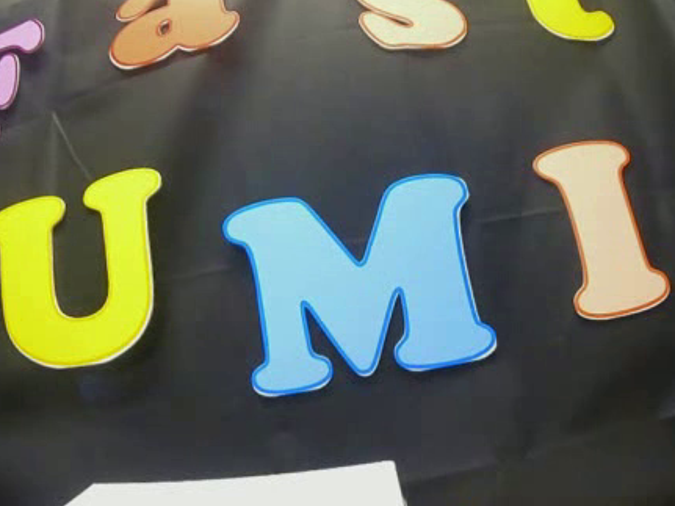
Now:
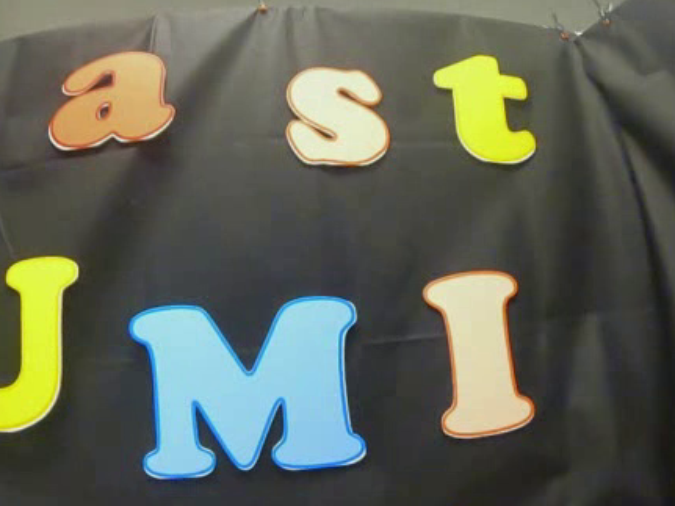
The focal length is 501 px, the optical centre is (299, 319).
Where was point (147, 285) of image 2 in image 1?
[237, 183]
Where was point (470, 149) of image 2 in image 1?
[550, 28]
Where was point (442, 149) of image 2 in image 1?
[521, 30]
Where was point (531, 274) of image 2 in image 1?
[639, 144]
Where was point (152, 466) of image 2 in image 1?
[262, 382]
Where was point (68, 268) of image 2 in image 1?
[149, 178]
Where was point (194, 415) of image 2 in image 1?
[305, 318]
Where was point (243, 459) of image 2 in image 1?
[363, 364]
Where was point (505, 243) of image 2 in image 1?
[605, 114]
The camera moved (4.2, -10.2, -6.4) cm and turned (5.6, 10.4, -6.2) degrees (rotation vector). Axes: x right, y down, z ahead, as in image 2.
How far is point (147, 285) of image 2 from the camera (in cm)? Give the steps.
In image 1: (237, 183)
Lens distortion: too large to triangulate
Depth ≈ 72.8 cm
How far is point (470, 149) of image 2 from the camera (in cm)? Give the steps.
In image 1: (550, 28)
Lens distortion: too large to triangulate
Depth ≈ 81.0 cm
